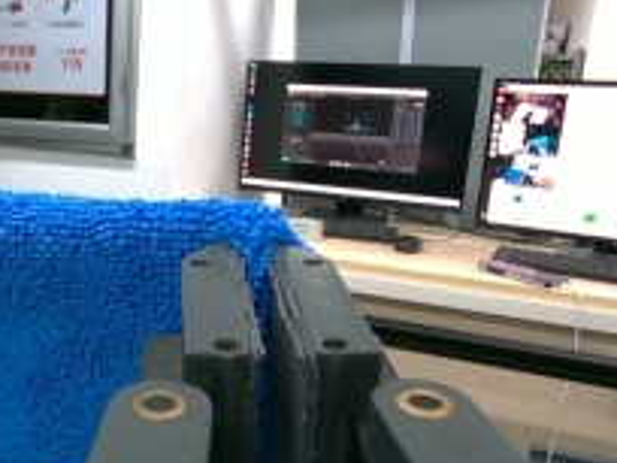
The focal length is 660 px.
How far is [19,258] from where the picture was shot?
0.129 metres

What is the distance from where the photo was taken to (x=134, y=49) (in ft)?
4.811

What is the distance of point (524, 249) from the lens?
161.3 cm

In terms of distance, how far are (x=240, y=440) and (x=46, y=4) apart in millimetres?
1646

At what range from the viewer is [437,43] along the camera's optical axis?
193.2 cm

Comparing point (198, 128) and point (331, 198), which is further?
point (331, 198)

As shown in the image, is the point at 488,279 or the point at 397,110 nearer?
the point at 488,279

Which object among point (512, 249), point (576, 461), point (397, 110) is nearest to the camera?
point (576, 461)

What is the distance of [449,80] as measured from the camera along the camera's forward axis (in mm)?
1744

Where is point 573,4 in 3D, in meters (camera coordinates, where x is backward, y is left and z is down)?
(-3.642, -1.306, -1.143)

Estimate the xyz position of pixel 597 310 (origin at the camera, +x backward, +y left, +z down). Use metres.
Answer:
(-1.309, -0.520, 0.147)

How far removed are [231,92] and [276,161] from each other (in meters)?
0.237

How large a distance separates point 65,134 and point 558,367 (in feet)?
3.814

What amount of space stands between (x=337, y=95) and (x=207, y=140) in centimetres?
38.6

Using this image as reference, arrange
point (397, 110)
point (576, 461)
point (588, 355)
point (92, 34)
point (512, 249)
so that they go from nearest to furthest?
point (588, 355)
point (576, 461)
point (92, 34)
point (512, 249)
point (397, 110)

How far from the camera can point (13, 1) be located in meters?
1.514

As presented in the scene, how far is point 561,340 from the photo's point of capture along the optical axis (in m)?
1.322

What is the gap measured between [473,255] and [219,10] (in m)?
0.864

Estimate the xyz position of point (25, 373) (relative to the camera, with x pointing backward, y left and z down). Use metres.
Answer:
(-0.133, 0.061, 0.031)

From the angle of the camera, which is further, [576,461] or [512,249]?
[512,249]

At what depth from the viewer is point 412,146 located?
1.790 m

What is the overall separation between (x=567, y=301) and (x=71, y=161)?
3.699ft

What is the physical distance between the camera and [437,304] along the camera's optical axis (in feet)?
4.474
